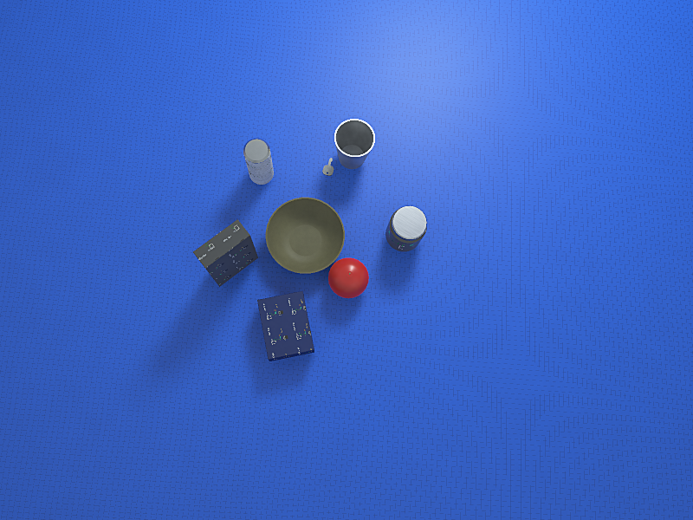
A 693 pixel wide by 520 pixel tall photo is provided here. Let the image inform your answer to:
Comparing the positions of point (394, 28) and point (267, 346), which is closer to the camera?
point (267, 346)

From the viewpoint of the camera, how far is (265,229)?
1373mm

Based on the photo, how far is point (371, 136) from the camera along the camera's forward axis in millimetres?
1340

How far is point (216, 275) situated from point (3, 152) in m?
0.567

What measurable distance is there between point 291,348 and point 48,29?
91.9cm

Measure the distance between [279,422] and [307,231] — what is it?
39.9 cm

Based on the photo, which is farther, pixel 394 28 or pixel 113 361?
pixel 394 28

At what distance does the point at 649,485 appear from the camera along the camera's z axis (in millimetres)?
1294

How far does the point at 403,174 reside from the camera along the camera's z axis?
141.7cm

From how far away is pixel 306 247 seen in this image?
1364 mm

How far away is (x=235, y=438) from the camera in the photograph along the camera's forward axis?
1.273m

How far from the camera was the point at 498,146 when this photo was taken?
144.4 centimetres

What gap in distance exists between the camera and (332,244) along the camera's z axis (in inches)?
53.39

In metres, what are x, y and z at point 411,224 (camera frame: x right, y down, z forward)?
(0.131, -0.072, 1.287)

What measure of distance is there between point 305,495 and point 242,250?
0.494 metres

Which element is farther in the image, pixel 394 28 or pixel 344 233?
pixel 394 28

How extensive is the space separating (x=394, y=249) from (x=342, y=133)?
27.0 cm

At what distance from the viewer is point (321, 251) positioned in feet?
4.470

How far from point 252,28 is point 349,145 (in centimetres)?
36.3

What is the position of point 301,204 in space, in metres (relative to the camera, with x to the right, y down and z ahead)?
(-0.094, -0.118, 1.355)

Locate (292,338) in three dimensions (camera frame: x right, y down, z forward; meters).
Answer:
(-0.107, 0.154, 1.263)
